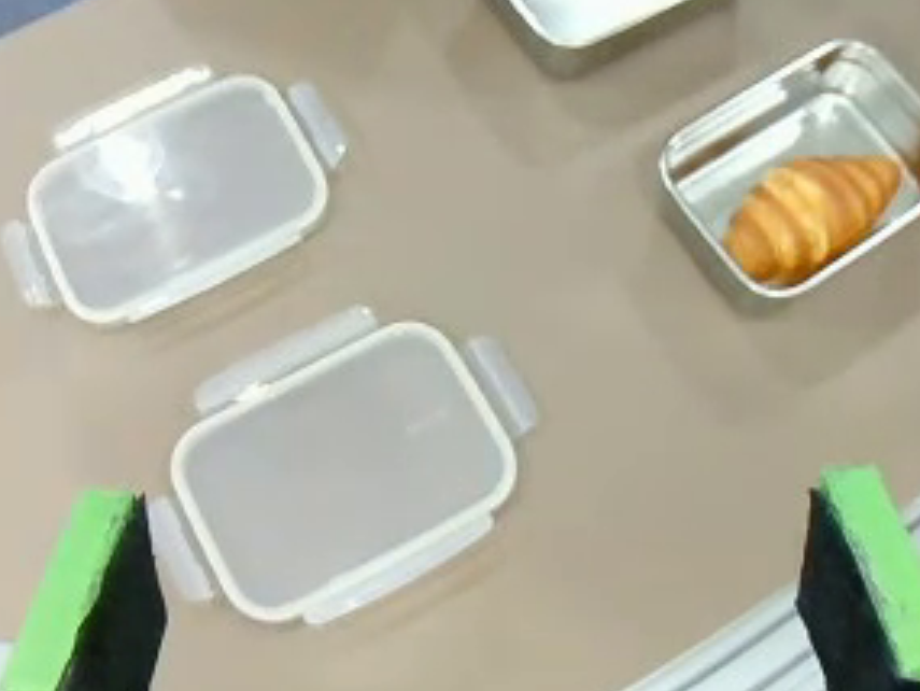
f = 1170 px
the bread seen at 818,208 grasp width: 6.8 centimetres
the bread seen at 818,208 distance from viewpoint: 70.9 centimetres
